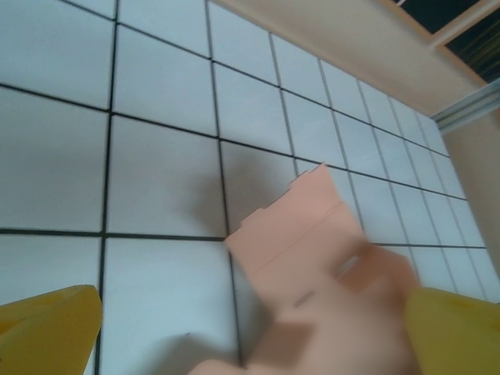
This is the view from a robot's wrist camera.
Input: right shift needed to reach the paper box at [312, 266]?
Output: Yes
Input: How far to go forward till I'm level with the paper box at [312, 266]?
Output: 0.126 meters
